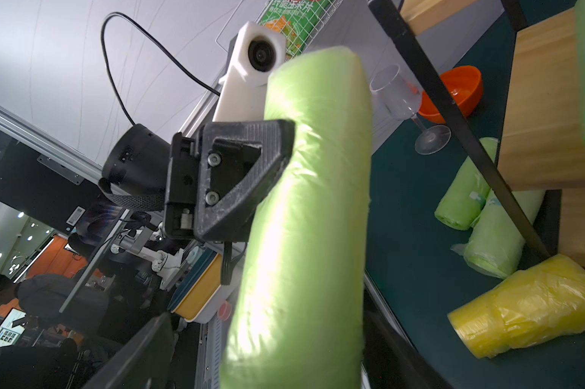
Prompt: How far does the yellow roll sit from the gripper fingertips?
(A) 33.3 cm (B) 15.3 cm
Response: A

